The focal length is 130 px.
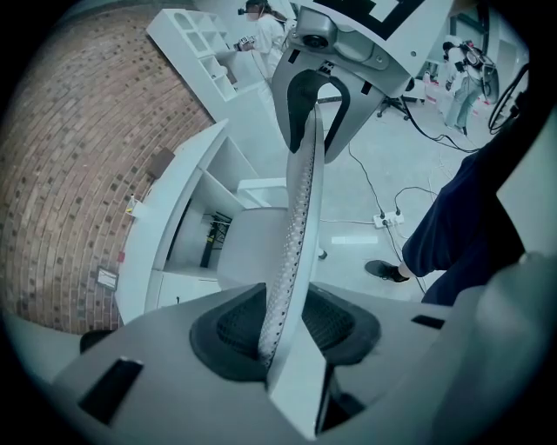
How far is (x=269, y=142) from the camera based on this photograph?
1348 millimetres

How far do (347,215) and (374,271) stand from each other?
416 millimetres

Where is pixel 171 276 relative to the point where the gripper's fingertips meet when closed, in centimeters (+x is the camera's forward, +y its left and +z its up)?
(31.9, 46.6, -18.6)

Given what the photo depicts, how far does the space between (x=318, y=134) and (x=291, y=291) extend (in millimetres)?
148

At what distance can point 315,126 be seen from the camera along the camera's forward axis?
126mm

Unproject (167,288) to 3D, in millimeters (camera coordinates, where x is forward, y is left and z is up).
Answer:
(406, 467, -283)

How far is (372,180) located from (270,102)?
121.2 centimetres

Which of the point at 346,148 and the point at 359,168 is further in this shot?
the point at 346,148

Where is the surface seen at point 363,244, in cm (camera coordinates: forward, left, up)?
(77.2, -54.2, -16.3)

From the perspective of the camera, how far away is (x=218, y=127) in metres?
0.62

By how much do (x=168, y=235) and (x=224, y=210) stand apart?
629mm

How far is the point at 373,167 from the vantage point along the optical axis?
0.96 meters

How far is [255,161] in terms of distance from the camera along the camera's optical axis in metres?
1.53

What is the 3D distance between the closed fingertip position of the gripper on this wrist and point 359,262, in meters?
0.82

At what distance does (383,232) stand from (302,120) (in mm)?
925

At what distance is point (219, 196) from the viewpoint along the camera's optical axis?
2.689ft

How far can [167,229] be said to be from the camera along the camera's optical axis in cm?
41.6

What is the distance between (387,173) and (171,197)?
145.3 cm

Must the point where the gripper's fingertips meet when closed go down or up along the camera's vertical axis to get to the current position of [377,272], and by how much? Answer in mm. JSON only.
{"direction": "down", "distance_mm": 264}

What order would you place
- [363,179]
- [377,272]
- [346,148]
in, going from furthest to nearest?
1. [346,148]
2. [363,179]
3. [377,272]

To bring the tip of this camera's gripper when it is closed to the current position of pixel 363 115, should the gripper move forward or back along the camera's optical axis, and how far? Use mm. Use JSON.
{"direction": "back", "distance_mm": 23}

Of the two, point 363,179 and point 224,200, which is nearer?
point 224,200

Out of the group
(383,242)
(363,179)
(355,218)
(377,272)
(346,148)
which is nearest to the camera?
(377,272)

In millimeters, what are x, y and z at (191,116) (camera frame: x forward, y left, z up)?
(906, 854, 993)

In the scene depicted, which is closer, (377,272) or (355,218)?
(377,272)

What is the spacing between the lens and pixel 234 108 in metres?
1.00

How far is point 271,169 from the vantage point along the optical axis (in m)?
1.36
